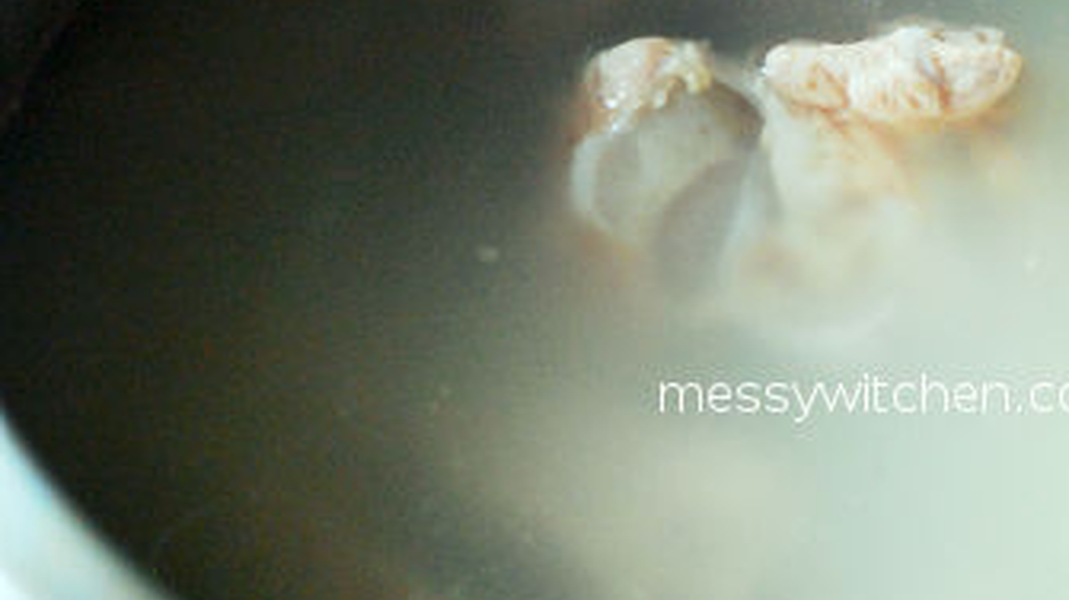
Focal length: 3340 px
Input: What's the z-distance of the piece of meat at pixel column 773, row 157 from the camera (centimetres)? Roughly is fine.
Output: 55 centimetres.
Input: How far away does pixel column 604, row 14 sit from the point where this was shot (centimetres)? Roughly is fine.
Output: 57 centimetres.
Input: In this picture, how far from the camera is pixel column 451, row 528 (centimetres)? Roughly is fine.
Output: 50 centimetres.
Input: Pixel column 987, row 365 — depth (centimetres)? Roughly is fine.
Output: 52 centimetres.
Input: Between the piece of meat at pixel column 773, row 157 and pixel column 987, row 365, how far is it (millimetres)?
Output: 53 millimetres.
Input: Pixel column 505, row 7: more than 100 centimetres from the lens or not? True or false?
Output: False.
